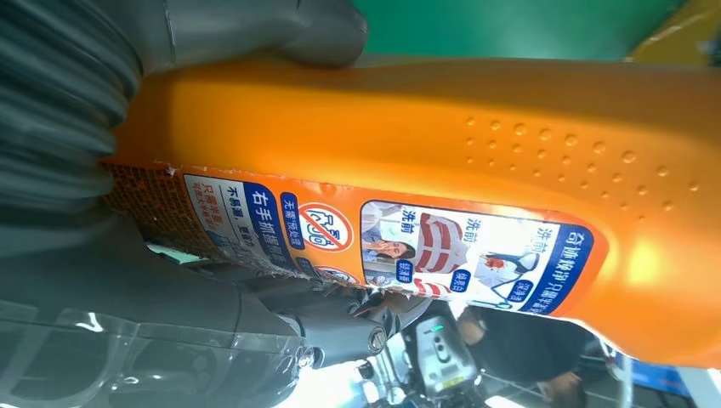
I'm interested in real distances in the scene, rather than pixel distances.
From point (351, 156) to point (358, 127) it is 0.3 inches.
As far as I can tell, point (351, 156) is 3.3 inches from the camera.
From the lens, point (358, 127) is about 3.2 inches away.
